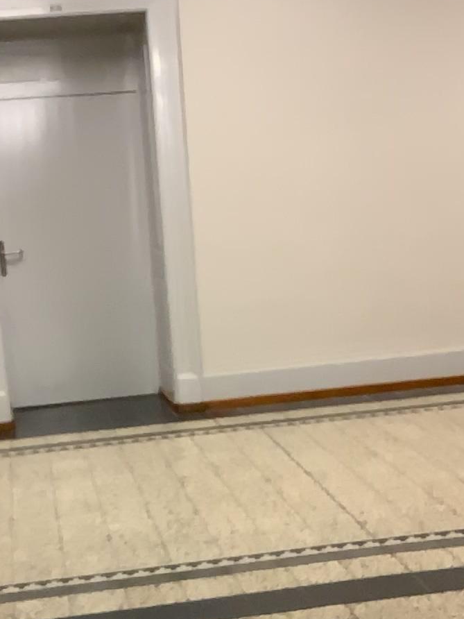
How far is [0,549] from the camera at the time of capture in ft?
14.5

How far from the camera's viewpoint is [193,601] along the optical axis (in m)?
3.77

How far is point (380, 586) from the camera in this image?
12.5 ft

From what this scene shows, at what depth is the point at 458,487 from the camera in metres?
4.89
